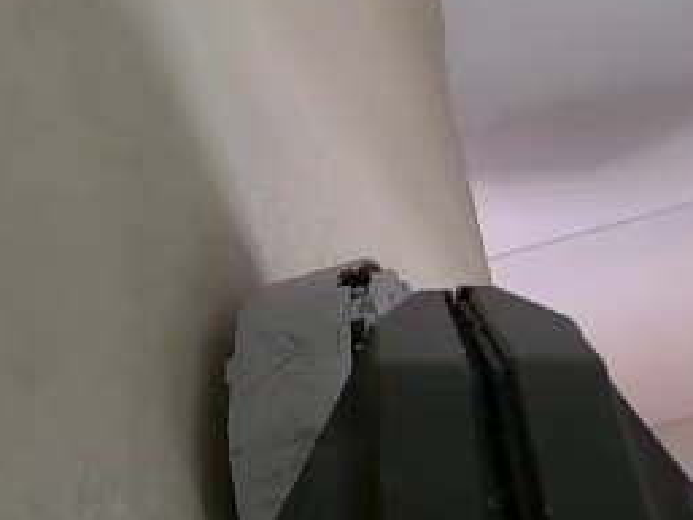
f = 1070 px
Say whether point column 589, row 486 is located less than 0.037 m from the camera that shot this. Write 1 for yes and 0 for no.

0

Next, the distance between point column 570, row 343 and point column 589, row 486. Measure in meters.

0.016

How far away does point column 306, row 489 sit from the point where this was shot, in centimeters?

7.2

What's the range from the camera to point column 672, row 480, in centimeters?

7.0

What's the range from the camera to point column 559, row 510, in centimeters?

6.4

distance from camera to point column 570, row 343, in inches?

3.2

